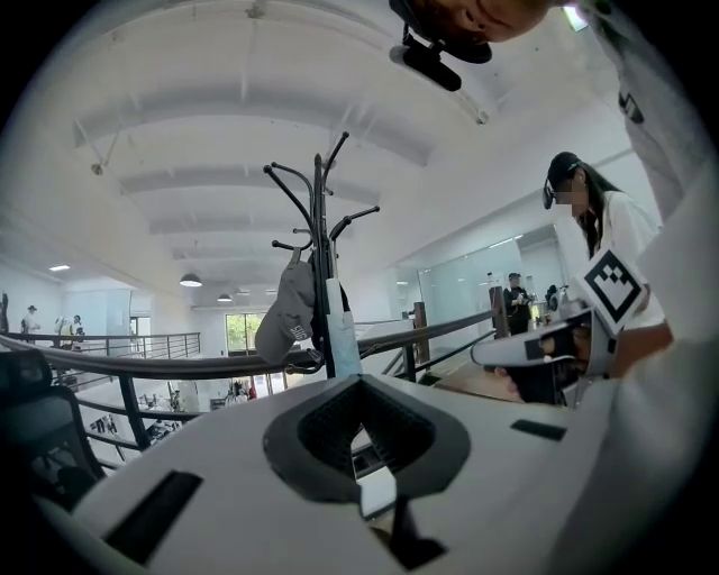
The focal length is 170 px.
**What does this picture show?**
A fisheye view over a pale gripper shows a black stand with a cap hanging on it, beside a railing in a bright white hall with several people around.

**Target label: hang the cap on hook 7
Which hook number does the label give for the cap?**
The label gives hook 7.

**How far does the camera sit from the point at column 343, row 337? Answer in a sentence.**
From the lens, the point at column 343, row 337 is about 1.2 ft away.

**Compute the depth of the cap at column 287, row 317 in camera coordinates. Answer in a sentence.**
The cap at column 287, row 317 lies at roughly 1.2 ft from the camera.

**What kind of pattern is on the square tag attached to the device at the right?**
It has a blocky black-and-white pattern, like a printed tracking marker.

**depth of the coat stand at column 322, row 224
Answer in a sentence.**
The estimated depth of the coat stand at column 322, row 224 from the camera is 1.5 ft.

